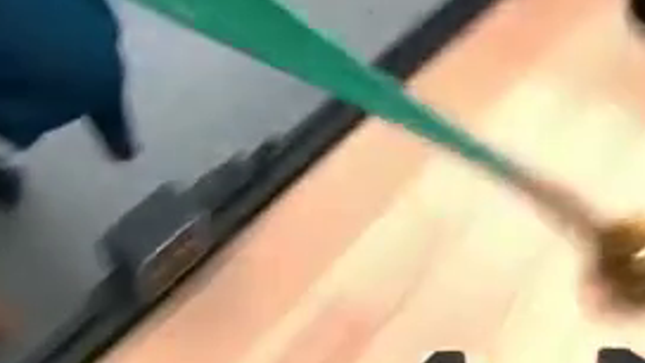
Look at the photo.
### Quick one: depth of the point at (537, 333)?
1.5 ft

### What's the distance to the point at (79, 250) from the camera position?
4.1 ft

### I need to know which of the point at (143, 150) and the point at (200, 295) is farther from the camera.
the point at (143, 150)

